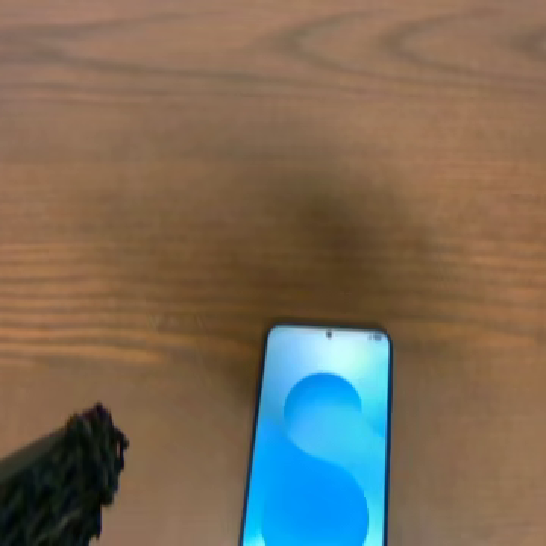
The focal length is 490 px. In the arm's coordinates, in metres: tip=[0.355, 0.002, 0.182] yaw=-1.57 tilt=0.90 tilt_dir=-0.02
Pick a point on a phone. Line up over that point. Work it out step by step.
Phone: at (320, 434)
Spot straight below the gripper: (328, 484)
Offset right in the picture ≈ -0.005 m
Offset up in the picture ≈ 0.025 m
Picture right, in the arm's axes = (cos(yaw), sin(yaw)) = (cos(-1.57), sin(-1.57)) = (0.001, -1.000)
Picture up, in the arm's axes = (-sin(yaw), cos(yaw)) = (1.000, 0.001)
Move = offset right × picture right + offset up × picture up = -0.005 × (0.001, -1.000) + 0.025 × (1.000, 0.001) = (0.025, 0.005) m
Goal = tip + move = (0.355, 0.002) + (0.025, 0.005) = (0.380, 0.007) m
Distance to move = √(0.025² + 0.005²) = 0.025 m
Lined up before the move (within 0.02 m)? 0.025 ≥ 0.02, so no
